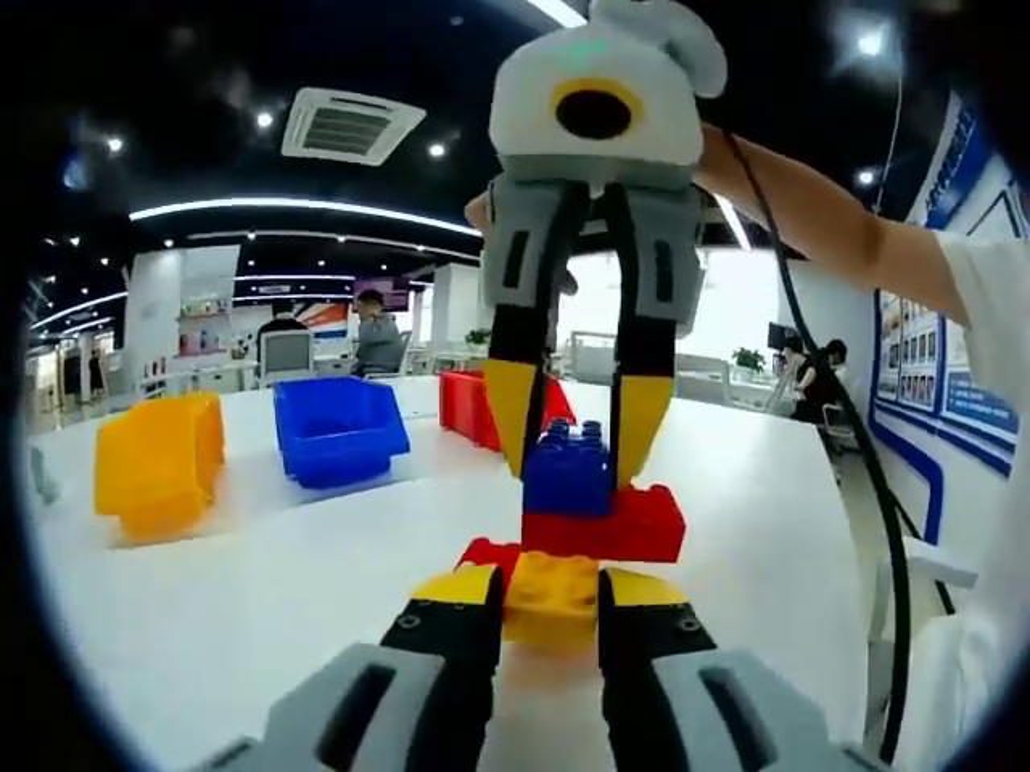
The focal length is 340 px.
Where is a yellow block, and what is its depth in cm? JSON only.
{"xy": [554, 599], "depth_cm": 10.1}
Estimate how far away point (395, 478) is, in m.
0.281
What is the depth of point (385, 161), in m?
2.334
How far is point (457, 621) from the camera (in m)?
0.071
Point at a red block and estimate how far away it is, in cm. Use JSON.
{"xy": [613, 525], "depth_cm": 11.9}
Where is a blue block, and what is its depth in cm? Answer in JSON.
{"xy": [567, 472], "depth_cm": 11.9}
